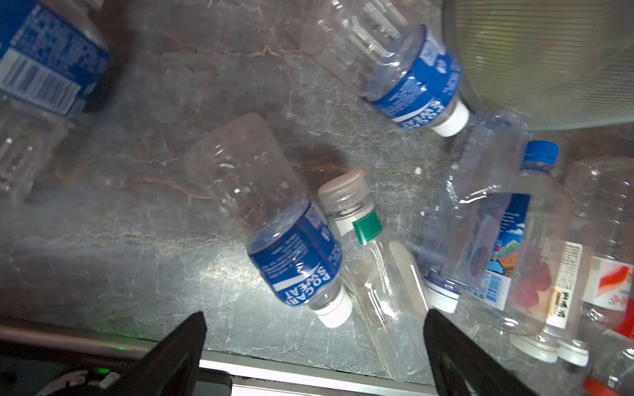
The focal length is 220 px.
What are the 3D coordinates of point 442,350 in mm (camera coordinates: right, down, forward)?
(48, 54, 83)

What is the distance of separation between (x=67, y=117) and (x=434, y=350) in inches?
9.06

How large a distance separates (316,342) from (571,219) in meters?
0.27

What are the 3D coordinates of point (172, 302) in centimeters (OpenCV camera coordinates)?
(-11.8, 8.3, 18.5)

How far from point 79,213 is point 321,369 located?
0.24m

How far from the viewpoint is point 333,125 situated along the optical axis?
209mm

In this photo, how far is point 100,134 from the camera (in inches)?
6.47

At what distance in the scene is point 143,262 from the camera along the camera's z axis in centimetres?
17.7

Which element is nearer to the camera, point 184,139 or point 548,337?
point 184,139

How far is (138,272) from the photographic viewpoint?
17.7cm

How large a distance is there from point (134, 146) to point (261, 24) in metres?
0.14

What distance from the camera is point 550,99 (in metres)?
0.19

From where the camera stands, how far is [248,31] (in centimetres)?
18.4

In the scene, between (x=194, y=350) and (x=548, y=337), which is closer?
(x=194, y=350)

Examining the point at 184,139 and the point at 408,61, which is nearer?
the point at 408,61

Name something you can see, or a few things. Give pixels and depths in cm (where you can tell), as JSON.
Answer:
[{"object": "green-banded bottle", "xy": [377, 274]}, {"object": "Pocari Sweat bottle", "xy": [295, 253], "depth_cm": 14.5}]

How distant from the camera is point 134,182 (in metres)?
0.17

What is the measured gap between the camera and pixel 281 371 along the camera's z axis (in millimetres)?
211
